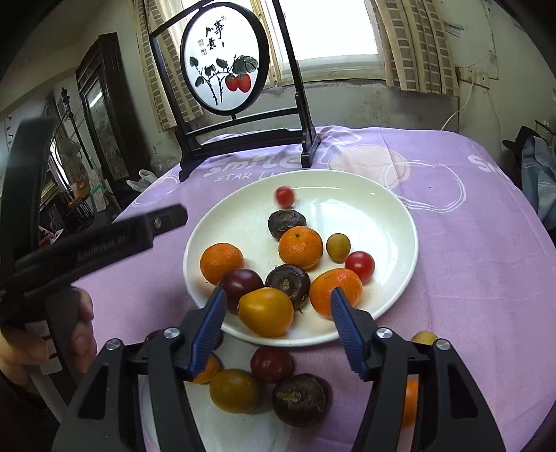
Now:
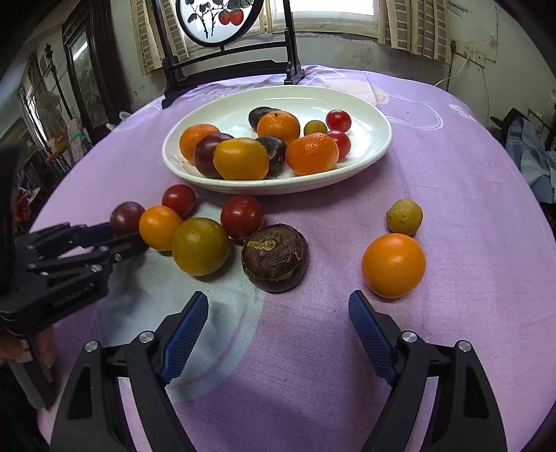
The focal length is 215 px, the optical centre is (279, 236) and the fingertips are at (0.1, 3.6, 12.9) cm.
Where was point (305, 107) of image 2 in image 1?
[327, 199]
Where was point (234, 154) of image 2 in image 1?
[259, 311]
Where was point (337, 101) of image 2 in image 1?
[358, 193]
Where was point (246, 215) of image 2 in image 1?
[274, 370]
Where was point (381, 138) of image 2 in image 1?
[406, 249]
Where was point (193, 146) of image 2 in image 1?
[215, 276]
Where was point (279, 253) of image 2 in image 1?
[304, 408]
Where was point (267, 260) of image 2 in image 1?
[293, 412]
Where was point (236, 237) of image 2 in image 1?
[266, 382]
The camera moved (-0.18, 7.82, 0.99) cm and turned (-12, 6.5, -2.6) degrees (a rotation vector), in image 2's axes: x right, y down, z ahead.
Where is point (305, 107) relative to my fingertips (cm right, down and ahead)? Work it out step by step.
In image 1: (327, 199)
Lens distortion: too large to triangulate
Depth: about 26.6 cm
Right of the camera: about 3.8 cm
Down from the camera: about -18.5 cm
Offset = (right, down, depth) - fingertips = (3.8, -18.5, 26.6) - (0.1, 3.6, 12.9) = (3.7, -22.1, 13.7) cm
Would closing now pinch that exact spot? no
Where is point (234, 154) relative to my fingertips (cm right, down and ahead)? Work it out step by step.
In image 1: (259, 311)
Lens distortion: too large to triangulate
Depth: about 13.8 cm
Right of the camera: about -3.1 cm
Down from the camera: about -5.6 cm
Offset = (right, down, depth) - fingertips = (-3.1, -5.6, 13.8) - (0.1, 3.6, 12.9) = (-3.2, -9.2, 0.9) cm
Would closing now pinch that exact spot? no
